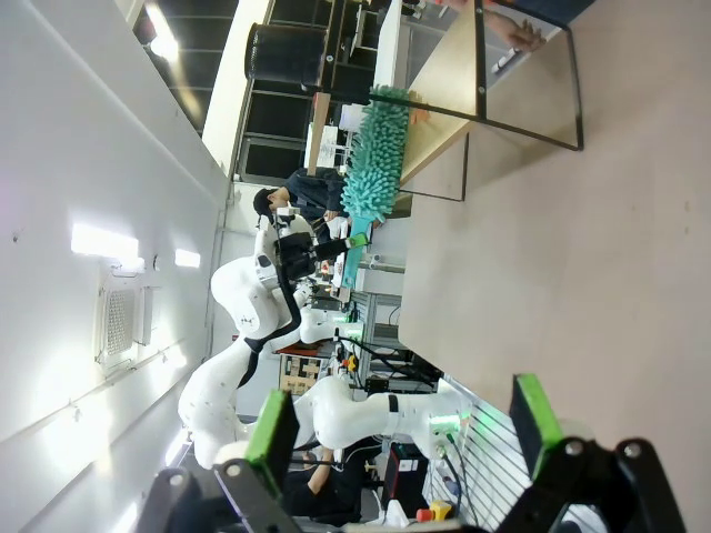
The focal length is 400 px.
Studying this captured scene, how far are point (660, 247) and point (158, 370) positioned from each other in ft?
13.822

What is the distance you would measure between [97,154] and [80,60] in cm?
67.8

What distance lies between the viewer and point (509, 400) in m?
0.558

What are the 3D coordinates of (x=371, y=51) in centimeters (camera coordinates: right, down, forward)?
(31.3, -301.5, 482.0)

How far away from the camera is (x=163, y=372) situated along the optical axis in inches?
154.10

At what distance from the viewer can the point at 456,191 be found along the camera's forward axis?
2.840ft

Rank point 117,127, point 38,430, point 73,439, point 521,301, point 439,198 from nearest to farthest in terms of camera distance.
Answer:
point 521,301 < point 439,198 < point 38,430 < point 73,439 < point 117,127

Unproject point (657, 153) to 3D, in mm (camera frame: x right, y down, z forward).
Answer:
(311, -125, 310)

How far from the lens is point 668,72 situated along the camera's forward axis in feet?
0.913

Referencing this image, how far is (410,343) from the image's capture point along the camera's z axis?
1071 mm

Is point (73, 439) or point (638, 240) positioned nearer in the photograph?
point (638, 240)

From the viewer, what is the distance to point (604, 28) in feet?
1.223

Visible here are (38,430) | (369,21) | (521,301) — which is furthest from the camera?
(369,21)

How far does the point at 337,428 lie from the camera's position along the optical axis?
0.941m

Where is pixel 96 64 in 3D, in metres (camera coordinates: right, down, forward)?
(-1.567, -1.327, 1.927)

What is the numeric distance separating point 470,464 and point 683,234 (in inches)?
30.15

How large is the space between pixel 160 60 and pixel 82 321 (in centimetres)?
446.6

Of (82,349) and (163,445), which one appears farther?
(163,445)

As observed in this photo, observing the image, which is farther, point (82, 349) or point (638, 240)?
point (82, 349)

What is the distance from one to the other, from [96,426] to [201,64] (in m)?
5.193

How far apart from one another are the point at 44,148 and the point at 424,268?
2.020m

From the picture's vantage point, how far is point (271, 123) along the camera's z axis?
5.781 m

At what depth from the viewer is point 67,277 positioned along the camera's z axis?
6.746ft
